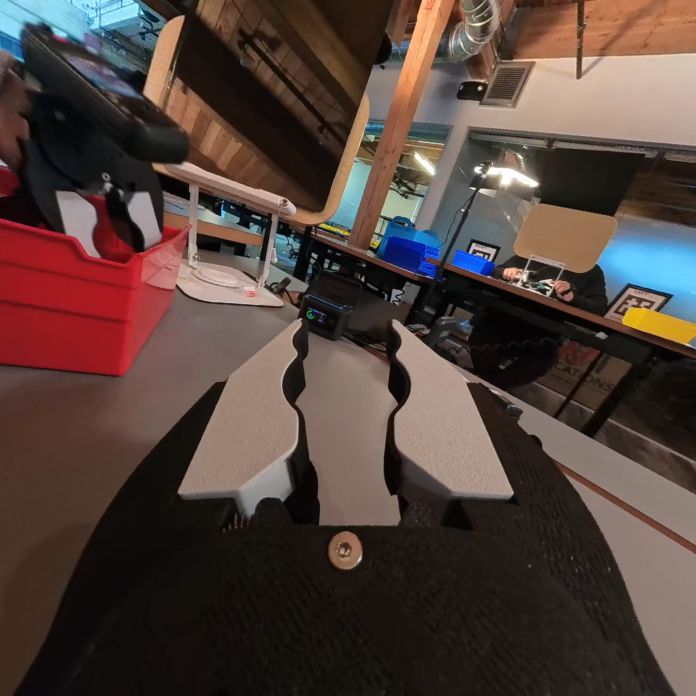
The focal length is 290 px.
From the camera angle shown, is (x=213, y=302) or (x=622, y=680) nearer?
(x=622, y=680)

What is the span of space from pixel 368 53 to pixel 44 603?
670 millimetres

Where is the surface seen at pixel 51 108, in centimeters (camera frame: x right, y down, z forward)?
(-20.9, -16.8, 20.6)

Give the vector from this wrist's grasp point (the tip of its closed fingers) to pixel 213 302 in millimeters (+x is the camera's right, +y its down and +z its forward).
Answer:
(-202, -55, 287)

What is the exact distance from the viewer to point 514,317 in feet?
5.29

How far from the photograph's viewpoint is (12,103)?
216 millimetres

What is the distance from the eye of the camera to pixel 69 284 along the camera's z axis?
0.19 m

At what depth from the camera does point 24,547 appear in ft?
0.40

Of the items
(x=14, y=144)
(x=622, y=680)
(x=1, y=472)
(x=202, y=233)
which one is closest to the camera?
(x=622, y=680)

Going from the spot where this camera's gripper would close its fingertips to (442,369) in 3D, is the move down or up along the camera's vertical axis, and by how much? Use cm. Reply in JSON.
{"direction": "down", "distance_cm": 2.1}

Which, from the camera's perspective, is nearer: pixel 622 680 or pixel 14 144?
pixel 622 680

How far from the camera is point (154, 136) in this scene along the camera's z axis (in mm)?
193

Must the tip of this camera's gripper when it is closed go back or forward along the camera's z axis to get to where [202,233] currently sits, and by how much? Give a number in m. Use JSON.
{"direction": "forward", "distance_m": 0.573}

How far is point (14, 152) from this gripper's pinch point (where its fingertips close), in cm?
29.7

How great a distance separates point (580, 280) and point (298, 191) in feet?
6.66

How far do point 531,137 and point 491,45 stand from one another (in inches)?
38.60

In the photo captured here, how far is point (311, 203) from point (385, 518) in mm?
448

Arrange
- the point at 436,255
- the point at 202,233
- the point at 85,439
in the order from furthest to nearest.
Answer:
the point at 436,255
the point at 202,233
the point at 85,439

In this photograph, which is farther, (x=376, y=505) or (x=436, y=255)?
(x=436, y=255)

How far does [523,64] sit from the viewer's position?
120.87 inches

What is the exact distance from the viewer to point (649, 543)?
26.1 centimetres

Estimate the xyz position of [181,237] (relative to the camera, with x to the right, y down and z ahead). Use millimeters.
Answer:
(-175, -117, 308)

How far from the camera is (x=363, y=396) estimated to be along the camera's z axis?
13.06 inches

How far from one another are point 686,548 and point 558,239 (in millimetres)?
1398

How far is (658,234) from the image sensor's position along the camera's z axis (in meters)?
2.70

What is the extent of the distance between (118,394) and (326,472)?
0.536 ft

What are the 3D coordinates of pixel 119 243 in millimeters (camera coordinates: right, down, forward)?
(-269, -123, 345)
